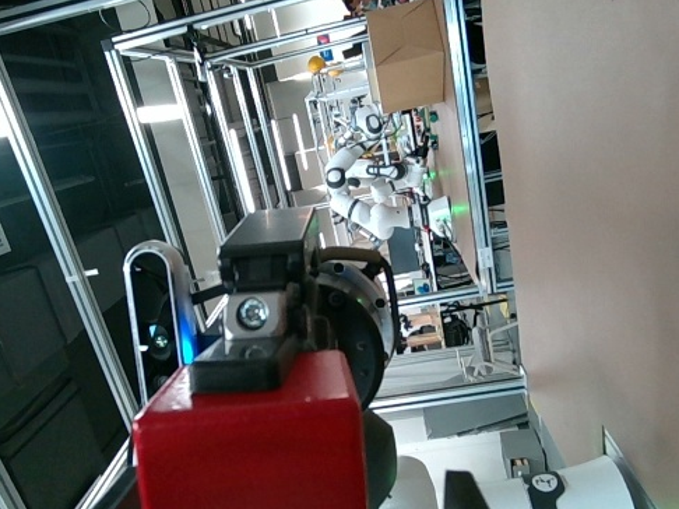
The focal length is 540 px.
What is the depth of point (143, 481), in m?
0.13
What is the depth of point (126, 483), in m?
0.14
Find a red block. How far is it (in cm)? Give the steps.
Pixel: (252, 477)
Endpoints: (141, 497), (363, 476)
Span in the image = sqrt((363 - 141)**2 + (497 - 476)**2) = 223 px
Actual span ~ 5.4 cm
Distance from the camera = focal length * actual span / span in the image = 540 * 5.4 / 223 = 13.1 cm
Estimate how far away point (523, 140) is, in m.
1.06
